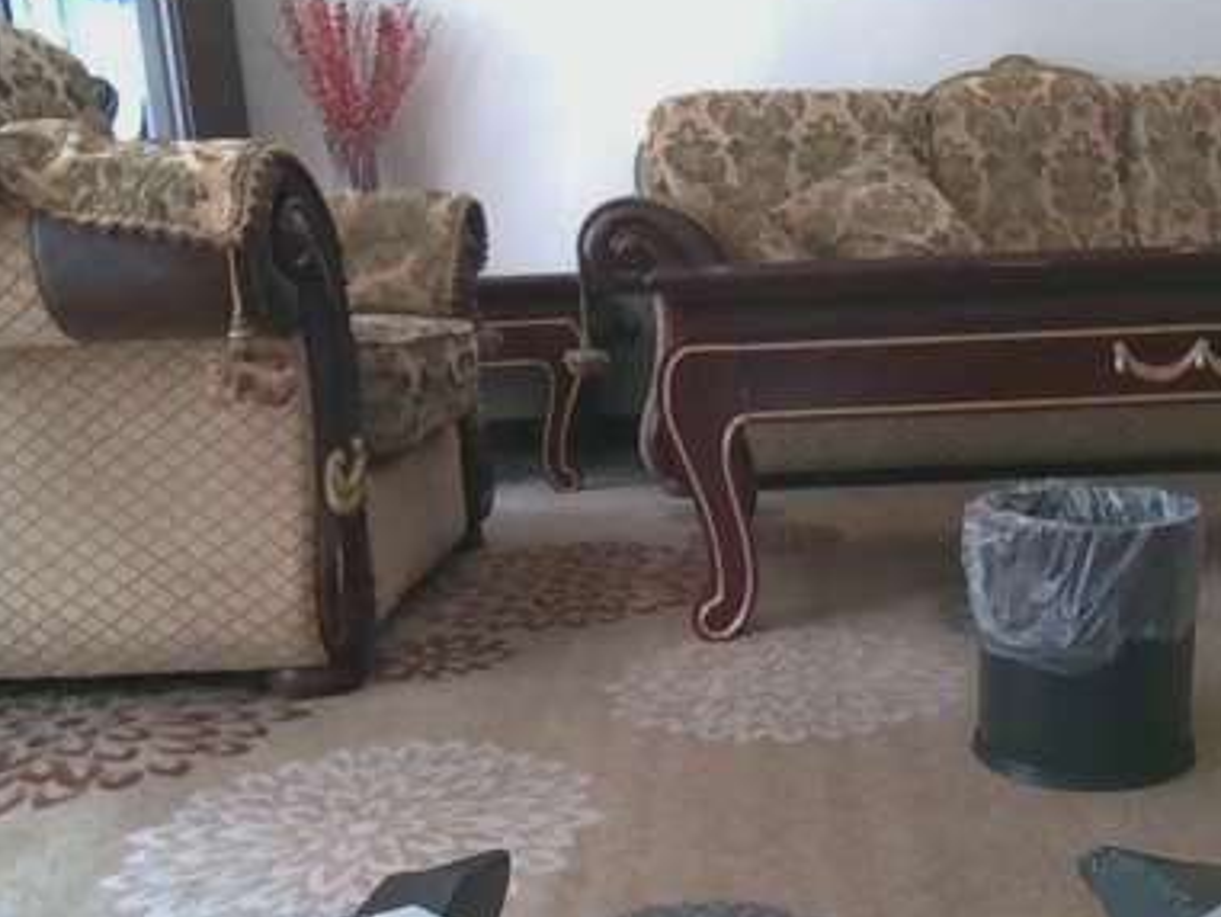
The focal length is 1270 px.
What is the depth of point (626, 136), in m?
3.603
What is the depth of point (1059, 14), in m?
3.523
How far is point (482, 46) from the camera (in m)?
3.542
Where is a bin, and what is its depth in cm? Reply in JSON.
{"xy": [1078, 569], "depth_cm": 117.2}
